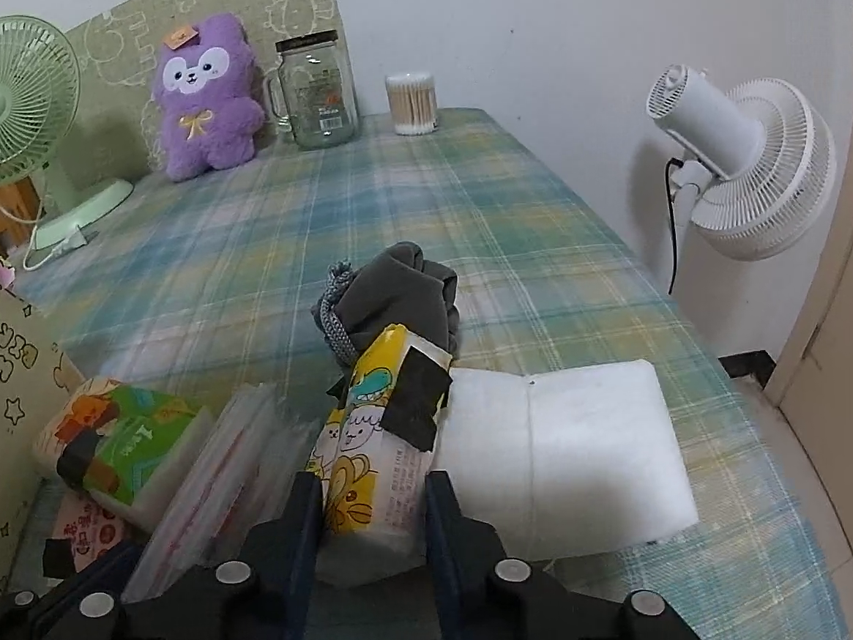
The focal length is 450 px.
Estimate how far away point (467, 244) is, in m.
0.266
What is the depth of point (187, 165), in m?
0.488
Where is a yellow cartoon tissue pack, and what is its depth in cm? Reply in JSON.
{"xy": [371, 455], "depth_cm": 11.2}
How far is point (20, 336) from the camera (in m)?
0.175
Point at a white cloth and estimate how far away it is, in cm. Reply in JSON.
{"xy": [570, 461], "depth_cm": 12.1}
